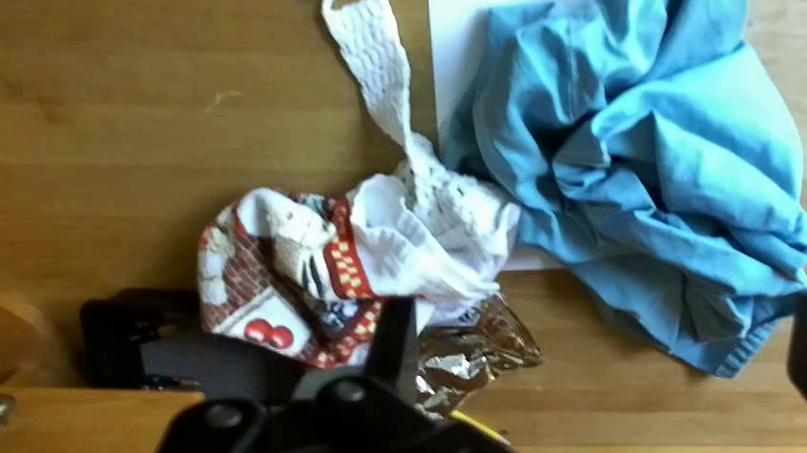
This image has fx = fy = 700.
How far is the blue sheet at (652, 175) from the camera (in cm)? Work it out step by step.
True size ≈ 19.8 cm
Endpoints: (520, 228), (793, 121)
Apparent size = √((793 − 520)² + (228 − 121)²) = 293 px
Depth = focal length × true size / apparent size = 700 × 19.8 / 293 = 47.3 cm
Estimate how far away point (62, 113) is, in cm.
53.9
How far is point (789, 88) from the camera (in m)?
0.515
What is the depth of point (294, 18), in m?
0.504
